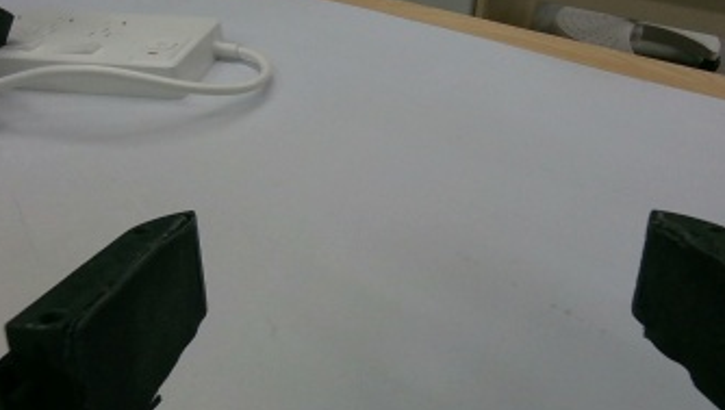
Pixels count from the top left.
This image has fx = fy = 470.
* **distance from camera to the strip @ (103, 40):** 33.8 cm
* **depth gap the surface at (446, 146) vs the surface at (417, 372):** 10.5 cm
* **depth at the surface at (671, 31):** 157.3 cm
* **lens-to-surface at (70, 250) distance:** 22.0 cm
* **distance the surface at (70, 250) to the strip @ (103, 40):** 18.9 cm
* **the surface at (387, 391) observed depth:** 16.7 cm
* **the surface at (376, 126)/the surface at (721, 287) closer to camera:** the surface at (721, 287)
